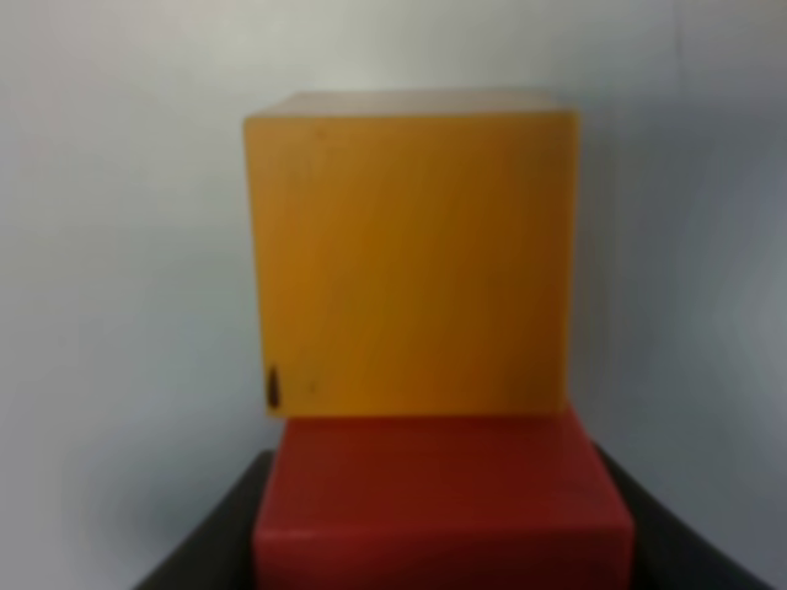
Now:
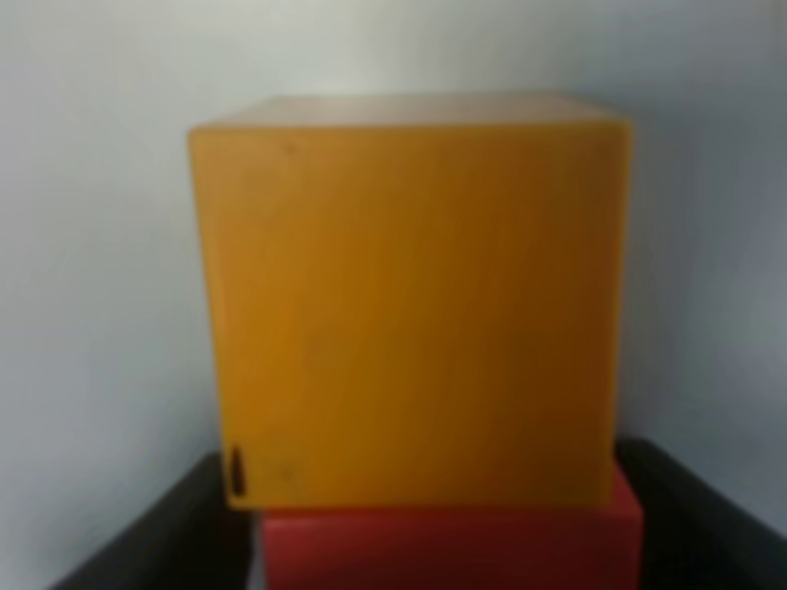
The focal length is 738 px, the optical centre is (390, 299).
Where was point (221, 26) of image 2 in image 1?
[231, 83]
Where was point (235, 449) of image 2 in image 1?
moved
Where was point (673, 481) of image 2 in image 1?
on the gripper
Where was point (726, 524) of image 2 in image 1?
on the gripper
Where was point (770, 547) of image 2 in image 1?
on the gripper
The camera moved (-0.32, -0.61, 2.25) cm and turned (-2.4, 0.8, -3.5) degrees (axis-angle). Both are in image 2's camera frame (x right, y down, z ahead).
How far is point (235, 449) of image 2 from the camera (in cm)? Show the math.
Same point in image 1: it moved, so can't triangulate
Depth by eye ≈ 8.9 cm
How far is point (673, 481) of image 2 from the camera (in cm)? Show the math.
Same point in image 1: it moves with the camera, so can't triangulate
Depth by eye ≈ 10.0 cm
